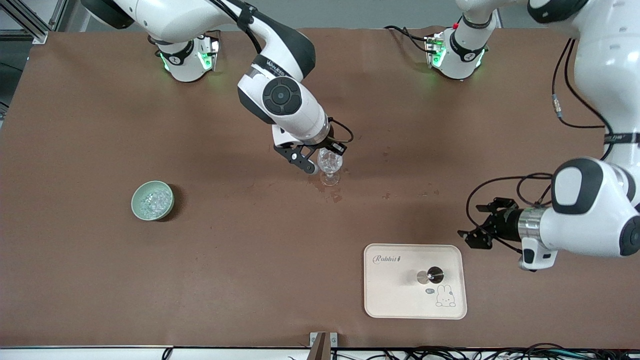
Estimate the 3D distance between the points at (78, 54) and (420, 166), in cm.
144.0
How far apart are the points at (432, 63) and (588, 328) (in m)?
1.011
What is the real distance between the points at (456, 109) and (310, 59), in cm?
79.6
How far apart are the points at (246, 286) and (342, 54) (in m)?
0.939
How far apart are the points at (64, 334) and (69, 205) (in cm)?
41.2
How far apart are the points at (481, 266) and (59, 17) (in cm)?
315.1
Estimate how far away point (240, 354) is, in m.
0.964
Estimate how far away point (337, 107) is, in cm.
123.5
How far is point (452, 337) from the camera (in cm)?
96.0
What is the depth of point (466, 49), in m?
1.146
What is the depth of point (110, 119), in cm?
125.1
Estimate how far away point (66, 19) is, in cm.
249.8
